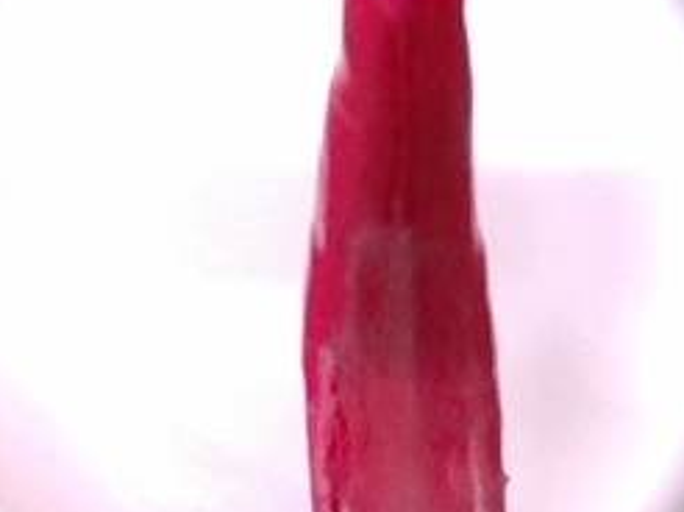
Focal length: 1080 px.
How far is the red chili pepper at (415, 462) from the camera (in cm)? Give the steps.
True span ~ 2.2 cm
Opposite edges: (312, 467), (498, 458)
Apparent span = sqrt((498 - 312)**2 + (467 - 458)**2) = 186 px
Depth = focal length * true span / apparent span = 1080 * 2.2 / 186 = 12.8 cm
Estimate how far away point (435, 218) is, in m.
0.113
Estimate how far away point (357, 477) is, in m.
0.125
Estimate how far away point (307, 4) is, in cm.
24.1
